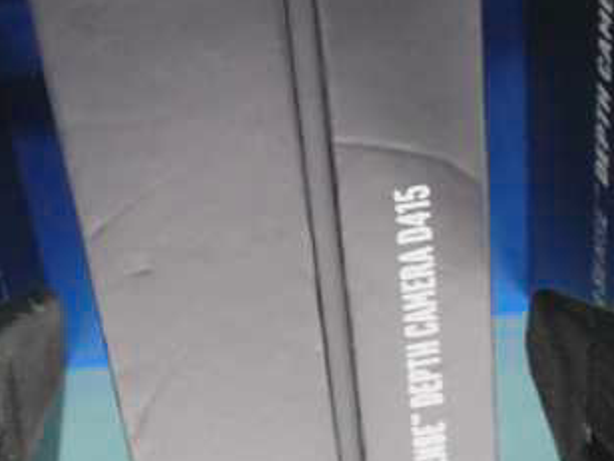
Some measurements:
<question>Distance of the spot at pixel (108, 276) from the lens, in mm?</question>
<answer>~173 mm</answer>
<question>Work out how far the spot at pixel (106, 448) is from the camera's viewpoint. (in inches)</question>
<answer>~11.3 in</answer>
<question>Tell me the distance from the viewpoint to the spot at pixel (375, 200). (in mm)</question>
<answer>~172 mm</answer>
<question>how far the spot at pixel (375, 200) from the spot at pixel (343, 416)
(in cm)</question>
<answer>~3.7 cm</answer>
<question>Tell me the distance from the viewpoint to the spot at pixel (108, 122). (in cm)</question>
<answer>~16.3 cm</answer>
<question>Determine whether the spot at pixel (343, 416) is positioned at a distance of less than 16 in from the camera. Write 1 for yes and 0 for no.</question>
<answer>1</answer>
